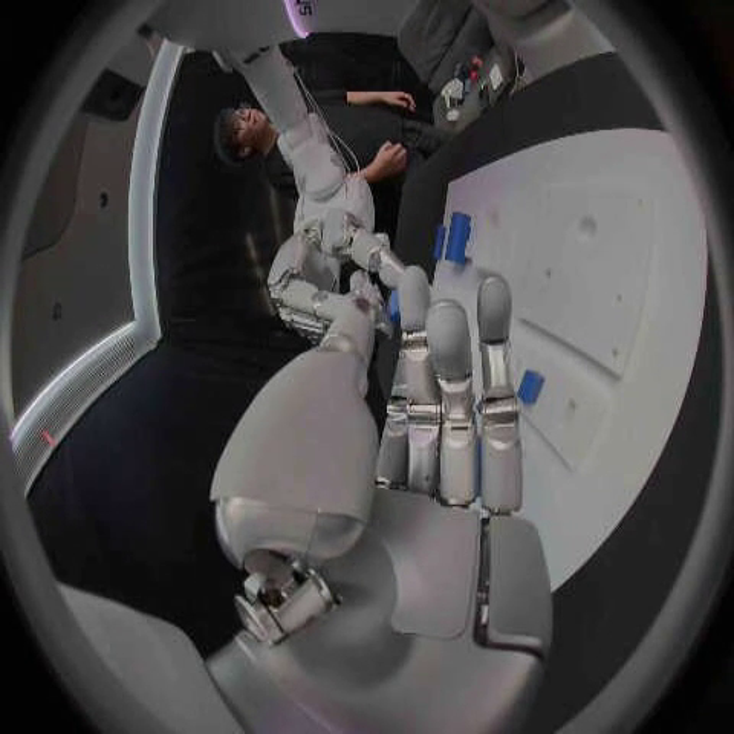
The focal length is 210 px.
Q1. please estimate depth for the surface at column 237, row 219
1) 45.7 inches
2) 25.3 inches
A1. 1) 45.7 inches

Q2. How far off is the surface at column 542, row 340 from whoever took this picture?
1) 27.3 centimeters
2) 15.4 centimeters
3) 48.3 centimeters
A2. 2) 15.4 centimeters

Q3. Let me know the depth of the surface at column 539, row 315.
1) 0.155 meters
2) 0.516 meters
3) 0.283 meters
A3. 1) 0.155 meters

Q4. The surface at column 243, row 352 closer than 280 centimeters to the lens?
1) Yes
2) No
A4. 1) Yes

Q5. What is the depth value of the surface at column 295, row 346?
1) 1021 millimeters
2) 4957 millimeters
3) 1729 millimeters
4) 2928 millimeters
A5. 3) 1729 millimeters

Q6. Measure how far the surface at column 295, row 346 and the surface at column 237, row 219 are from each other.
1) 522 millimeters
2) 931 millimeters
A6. 2) 931 millimeters

